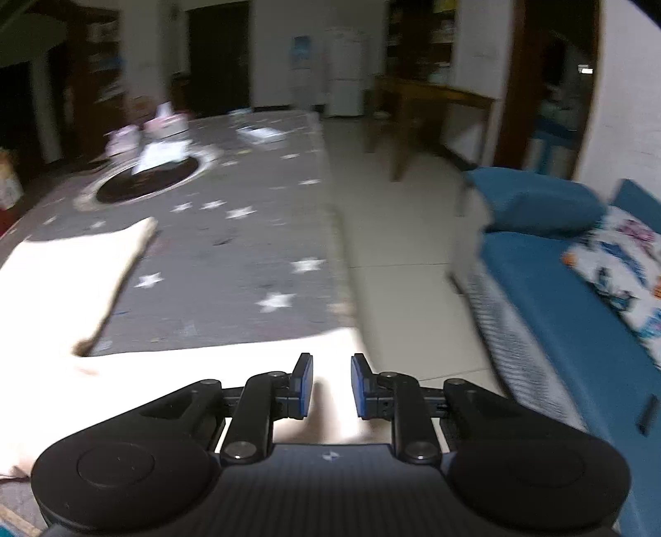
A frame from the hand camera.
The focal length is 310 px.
> From the viewpoint of this shot, is the point at (391, 174) under 500 cm away? Yes or no?
yes
> Tell me how far into the scene the tiled floor located at (397, 264) sits, measured from the camera. Use cm.
141 cm
> I want to know how far the point at (291, 139) is from the camera. Use cm.
63 cm
> Distance of the point at (372, 262) from the lens? Use cm.
142 cm
> Say the depth of the point at (473, 283). Use cm.
103 cm
> Estimate, in the real 3D scene, the distance from the point at (473, 283) to the tiled floor located at (397, 264). Use cm.
44 cm
> Work out whether the point at (429, 123) or the point at (474, 128) is the more distant one.
the point at (429, 123)
> camera to the point at (231, 284) distance pls
Use cm.
26 cm
